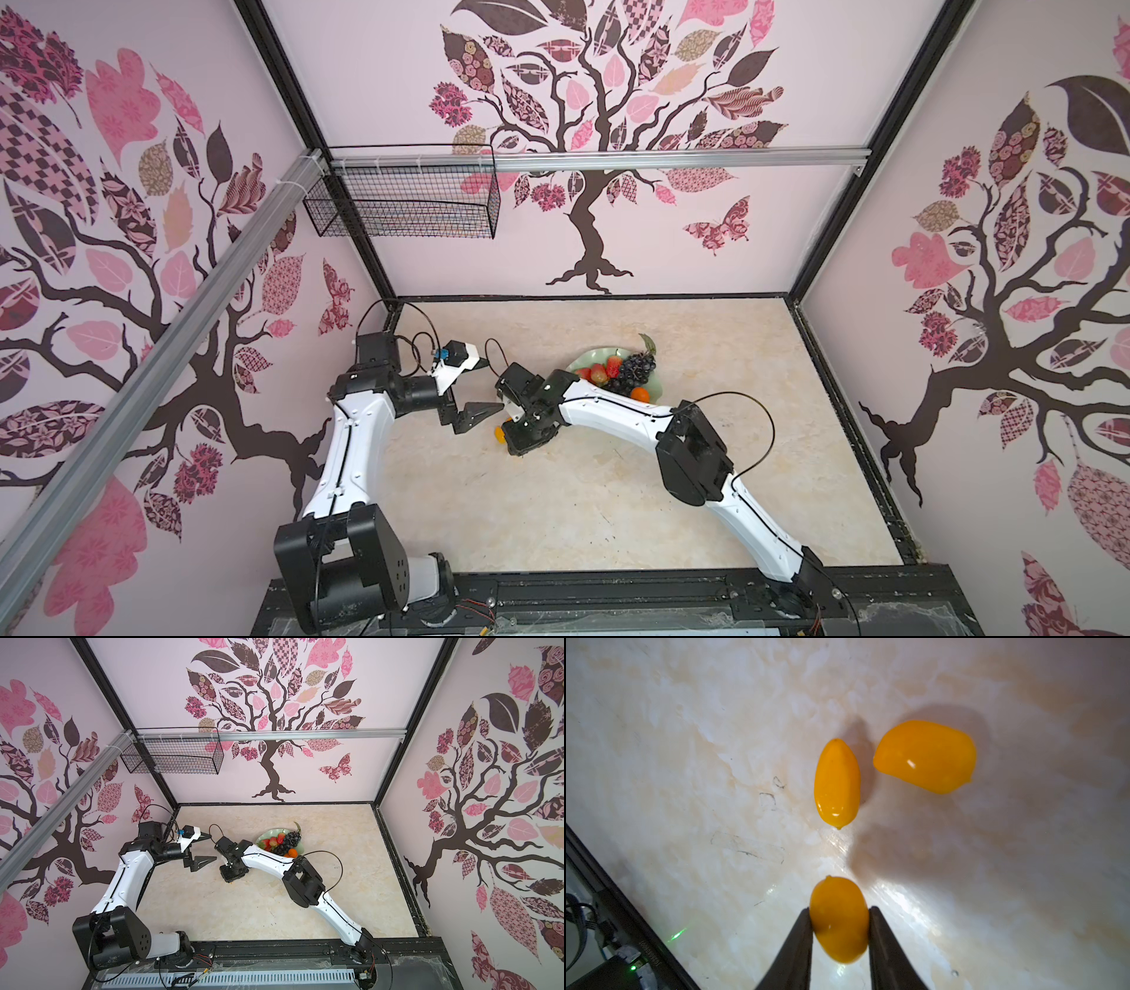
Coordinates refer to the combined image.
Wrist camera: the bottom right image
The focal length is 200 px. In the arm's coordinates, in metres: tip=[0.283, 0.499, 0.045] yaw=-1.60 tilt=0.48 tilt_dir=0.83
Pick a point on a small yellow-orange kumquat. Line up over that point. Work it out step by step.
Small yellow-orange kumquat: pixel (839, 920)
Going straight down, the gripper lands at: (837, 917)
Error right in the image ~ 0.005 m
Error up in the image ~ 0.007 m
Image right, in the arm's axes = (cos(yaw), sin(yaw)) = (cos(-1.60), sin(-1.60)) = (-0.029, -1.000)
Image up, in the arm's axes = (-sin(yaw), cos(yaw)) = (1.000, -0.029)
Move = error right * image right + error up * image up = 0.005 * (-0.029, -1.000) + 0.007 * (1.000, -0.029) = (0.007, -0.005) m
Target = tip + move = (0.283, 0.499) + (0.007, -0.005) = (0.290, 0.494) m
Length of the move = sqrt(0.007**2 + (-0.005)**2) = 0.009 m
Lined up before moving (within 0.02 m)? 0.009 < 0.02, so yes
